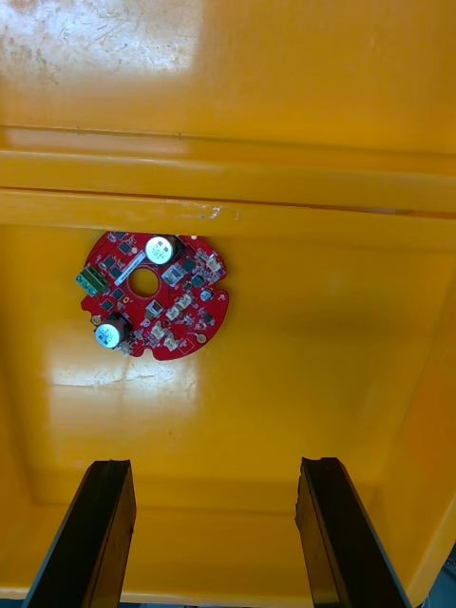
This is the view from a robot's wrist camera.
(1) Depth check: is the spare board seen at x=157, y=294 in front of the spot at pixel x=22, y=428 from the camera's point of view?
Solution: yep
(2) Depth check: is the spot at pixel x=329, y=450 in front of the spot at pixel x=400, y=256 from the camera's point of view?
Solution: nope
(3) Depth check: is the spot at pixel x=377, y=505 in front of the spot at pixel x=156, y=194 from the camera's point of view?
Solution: nope
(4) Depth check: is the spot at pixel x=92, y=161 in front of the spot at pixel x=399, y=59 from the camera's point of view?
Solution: yep
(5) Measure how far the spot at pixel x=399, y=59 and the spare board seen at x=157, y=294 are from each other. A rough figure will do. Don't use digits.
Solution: one hundred eighty-two millimetres
